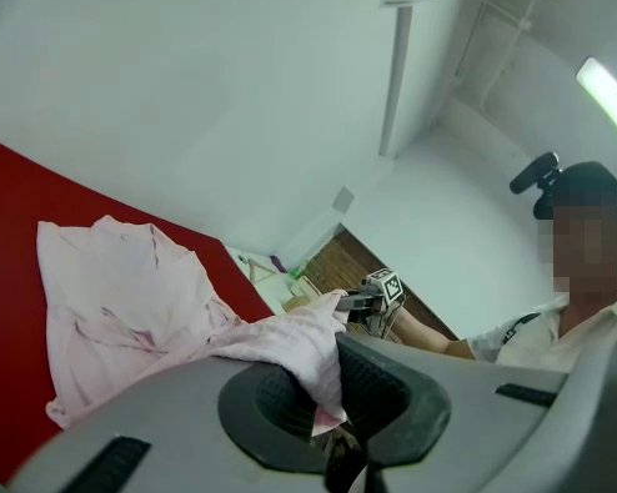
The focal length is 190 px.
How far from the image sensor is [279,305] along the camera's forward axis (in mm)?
940

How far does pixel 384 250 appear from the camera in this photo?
1.55 meters

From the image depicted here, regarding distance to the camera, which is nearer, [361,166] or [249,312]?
[249,312]

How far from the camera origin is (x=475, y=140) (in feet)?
4.54

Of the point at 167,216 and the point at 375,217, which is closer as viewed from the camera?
the point at 167,216

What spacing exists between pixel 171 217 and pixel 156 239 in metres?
0.20

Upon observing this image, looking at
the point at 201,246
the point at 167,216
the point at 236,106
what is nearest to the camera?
the point at 236,106

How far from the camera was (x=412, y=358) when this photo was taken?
6.8 centimetres

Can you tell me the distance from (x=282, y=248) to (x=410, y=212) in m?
1.19

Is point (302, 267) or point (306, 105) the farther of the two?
point (302, 267)

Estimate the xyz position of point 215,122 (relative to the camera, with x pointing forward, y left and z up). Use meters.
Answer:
(0.529, 0.316, 0.407)

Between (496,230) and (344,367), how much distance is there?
2166mm

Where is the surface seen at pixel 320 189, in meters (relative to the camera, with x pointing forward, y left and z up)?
(1.355, -0.085, 0.427)

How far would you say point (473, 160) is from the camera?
4.828 feet

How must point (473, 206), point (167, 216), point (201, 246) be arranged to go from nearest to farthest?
point (167, 216)
point (201, 246)
point (473, 206)

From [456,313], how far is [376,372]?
72.42 inches

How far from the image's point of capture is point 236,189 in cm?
82.2

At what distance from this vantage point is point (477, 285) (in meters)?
1.29

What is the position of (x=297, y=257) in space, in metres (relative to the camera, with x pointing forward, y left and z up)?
(1.641, 0.093, -0.098)

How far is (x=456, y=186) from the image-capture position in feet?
4.86

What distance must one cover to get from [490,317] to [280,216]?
6.563ft

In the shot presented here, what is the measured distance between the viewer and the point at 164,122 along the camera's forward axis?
0.41 meters

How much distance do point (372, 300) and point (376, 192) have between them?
1438 millimetres
